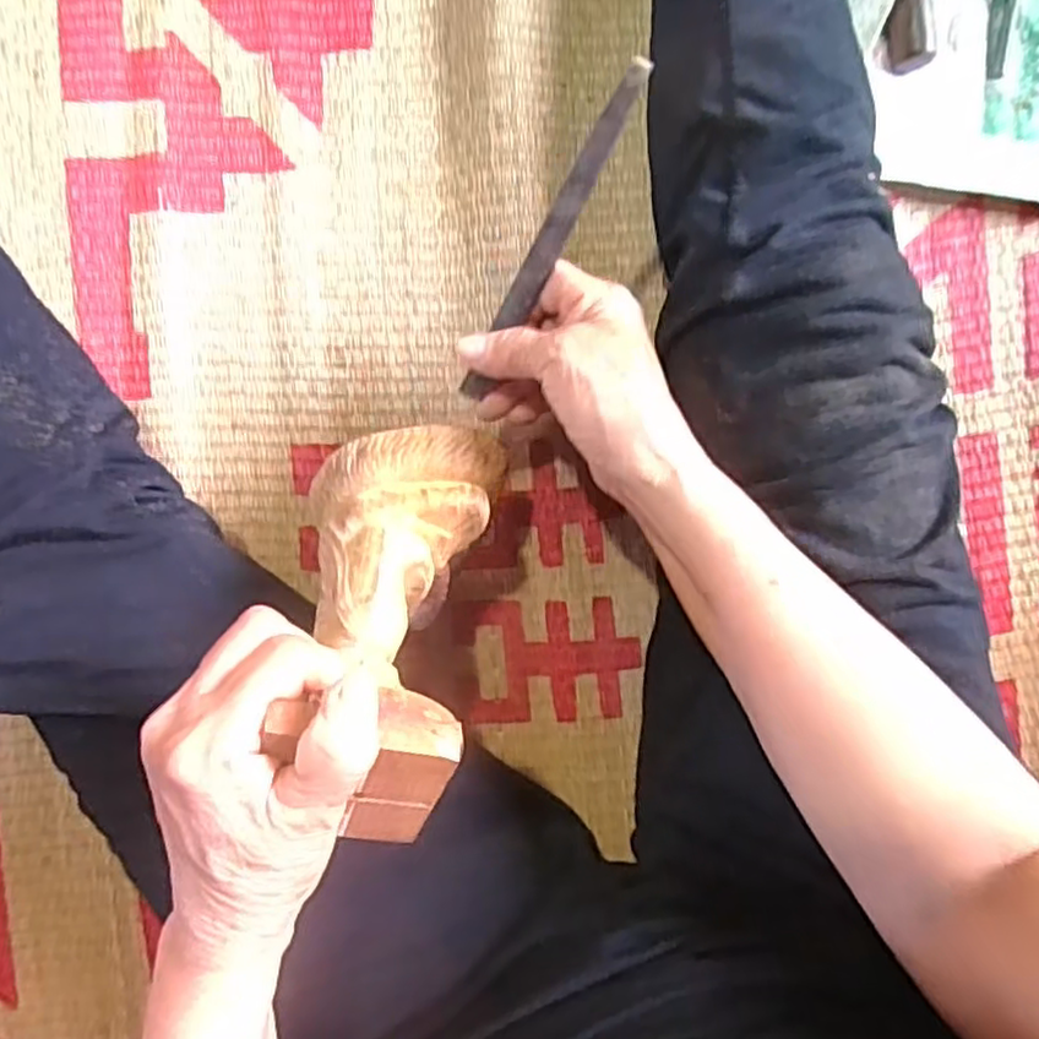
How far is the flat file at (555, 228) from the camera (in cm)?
36.4
